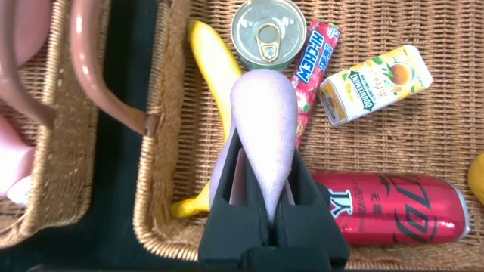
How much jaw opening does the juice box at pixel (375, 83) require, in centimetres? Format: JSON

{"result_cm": 4.2}

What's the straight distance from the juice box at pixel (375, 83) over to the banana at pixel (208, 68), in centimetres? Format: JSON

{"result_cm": 14.0}

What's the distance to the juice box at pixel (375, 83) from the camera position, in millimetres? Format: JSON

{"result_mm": 202}

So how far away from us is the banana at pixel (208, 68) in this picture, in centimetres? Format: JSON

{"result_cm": 20.6}

